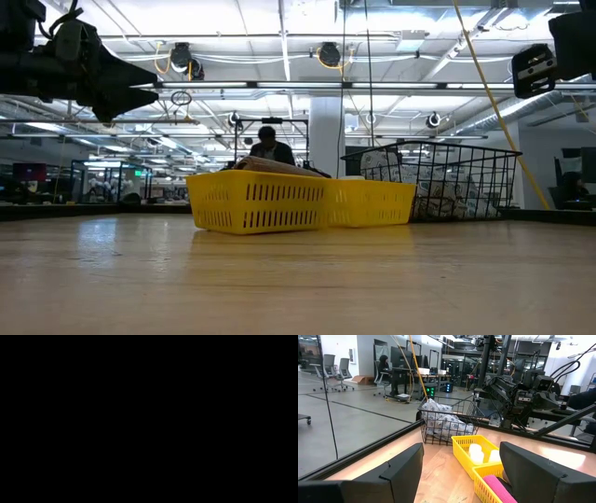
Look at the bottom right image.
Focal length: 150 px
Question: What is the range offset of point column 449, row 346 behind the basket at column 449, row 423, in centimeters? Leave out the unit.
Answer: 439.5

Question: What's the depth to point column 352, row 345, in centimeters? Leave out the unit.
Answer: 501.5

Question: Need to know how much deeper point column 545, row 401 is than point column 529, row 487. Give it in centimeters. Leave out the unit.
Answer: 41.0

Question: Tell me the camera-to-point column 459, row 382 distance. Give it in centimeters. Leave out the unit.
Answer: 506.7

